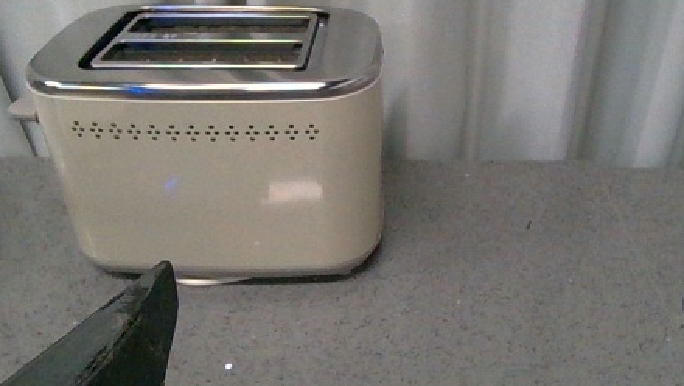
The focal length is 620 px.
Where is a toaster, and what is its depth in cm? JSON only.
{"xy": [219, 147], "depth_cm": 41.8}
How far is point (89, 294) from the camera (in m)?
0.488
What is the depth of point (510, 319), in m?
0.460
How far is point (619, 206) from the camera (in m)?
0.585
